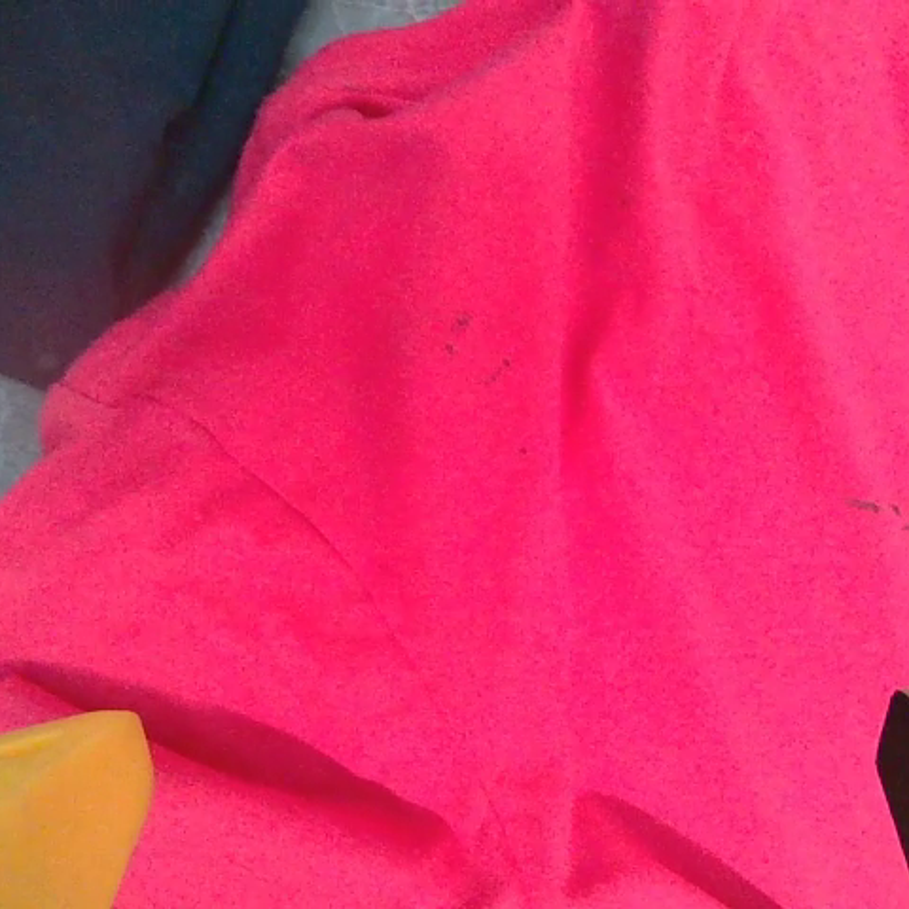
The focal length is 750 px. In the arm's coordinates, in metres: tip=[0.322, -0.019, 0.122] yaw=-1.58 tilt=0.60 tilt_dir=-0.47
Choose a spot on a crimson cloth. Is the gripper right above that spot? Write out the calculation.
Crimson cloth: at (622, 406)
Going straight down, the gripper lands at: (402, 623)
Offset right in the image ≈ 0.066 m
Offset up in the image ≈ 0.059 m
Image right, in the arm's axes = (cos(yaw), sin(yaw)) = (cos(-1.58), sin(-1.58)) = (-0.009, -1.000)
Image up, in the arm's axes = (-sin(yaw), cos(yaw)) = (1.000, -0.009)
Move = offset right × image right + offset up × image up = 0.066 × (-0.009, -1.000) + 0.059 × (1.000, -0.009) = (0.058, -0.067) m
Goal = tip + move = (0.322, -0.019) + (0.058, -0.067) = (0.380, -0.086) m
Length of the move = √(0.058² + (-0.067)²) = 0.089 m
Lined up (within 0.02 m)? 0.089 ≥ 0.02, so no
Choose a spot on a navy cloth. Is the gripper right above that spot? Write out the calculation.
Navy cloth: at (76, 127)
Going straight down, the gripper lands at: (402, 623)
Offset right in the image ≈ -0.073 m
Offset up in the image ≈ 0.114 m
Image right, in the arm's axes = (cos(yaw), sin(yaw)) = (cos(-1.58), sin(-1.58)) = (-0.009, -1.000)
Image up, in the arm's axes = (-sin(yaw), cos(yaw)) = (1.000, -0.009)
Move = offset right × image right + offset up × image up = -0.073 × (-0.009, -1.000) + 0.114 × (1.000, -0.009) = (0.115, 0.072) m
Goal = tip + move = (0.322, -0.019) + (0.115, 0.072) = (0.437, 0.053) m
Length of the move = √(0.115² + 0.072²) = 0.136 m
Lined up (within 0.02 m)? 0.136 ≥ 0.02, so no
